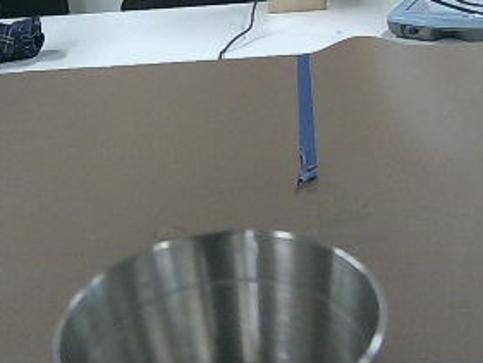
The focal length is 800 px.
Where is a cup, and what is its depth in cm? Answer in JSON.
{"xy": [213, 358], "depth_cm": 13.5}
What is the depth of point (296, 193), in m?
0.416
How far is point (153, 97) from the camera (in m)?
0.586
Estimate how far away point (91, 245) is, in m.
0.382
